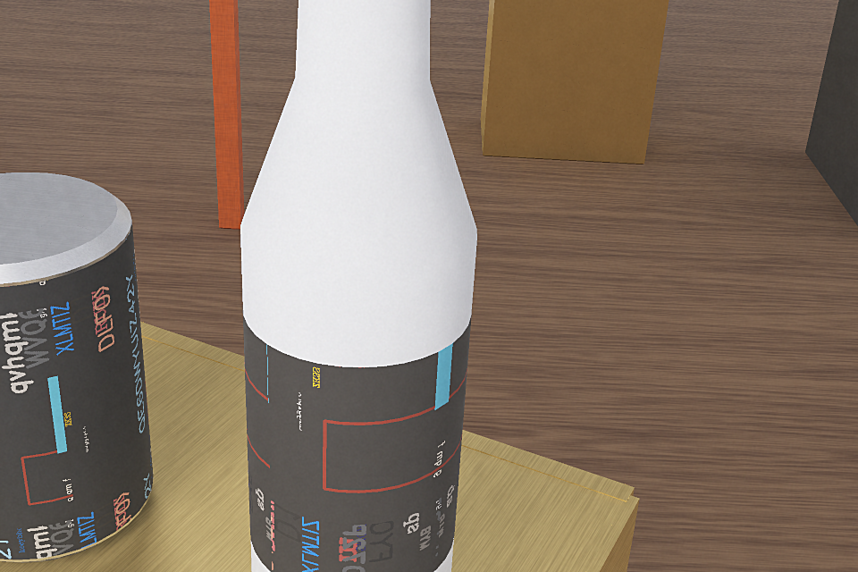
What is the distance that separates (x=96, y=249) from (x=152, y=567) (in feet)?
0.360

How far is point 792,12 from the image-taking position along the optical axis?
4.363 m

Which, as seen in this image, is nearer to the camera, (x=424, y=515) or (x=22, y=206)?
(x=424, y=515)

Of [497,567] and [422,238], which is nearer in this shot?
[422,238]

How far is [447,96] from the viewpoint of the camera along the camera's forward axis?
131.21 inches

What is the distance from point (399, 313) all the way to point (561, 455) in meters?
1.613

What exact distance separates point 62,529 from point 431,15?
384.9cm

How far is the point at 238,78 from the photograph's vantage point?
7.744ft

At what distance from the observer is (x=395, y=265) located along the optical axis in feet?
0.873

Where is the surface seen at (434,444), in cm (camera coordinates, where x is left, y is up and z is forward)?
(-0.2, -4.1, 29.9)

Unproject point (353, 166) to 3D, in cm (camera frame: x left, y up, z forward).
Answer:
(1.7, 2.7, 26.1)

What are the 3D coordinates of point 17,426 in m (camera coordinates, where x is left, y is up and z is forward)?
(0.124, -0.042, 0.344)

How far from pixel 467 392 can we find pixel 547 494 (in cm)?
157.6

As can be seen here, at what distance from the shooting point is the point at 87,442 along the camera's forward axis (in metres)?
0.359

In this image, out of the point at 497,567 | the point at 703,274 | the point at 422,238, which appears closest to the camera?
the point at 422,238

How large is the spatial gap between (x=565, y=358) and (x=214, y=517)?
1.737 metres

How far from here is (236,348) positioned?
2080 mm

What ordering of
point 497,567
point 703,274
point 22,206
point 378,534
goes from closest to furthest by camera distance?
point 378,534 < point 22,206 < point 497,567 < point 703,274

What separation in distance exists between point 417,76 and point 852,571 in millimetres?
1573

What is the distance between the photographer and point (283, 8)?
4.058m

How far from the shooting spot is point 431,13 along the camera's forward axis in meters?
4.092

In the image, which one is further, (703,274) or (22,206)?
(703,274)

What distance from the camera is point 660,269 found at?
2436 millimetres
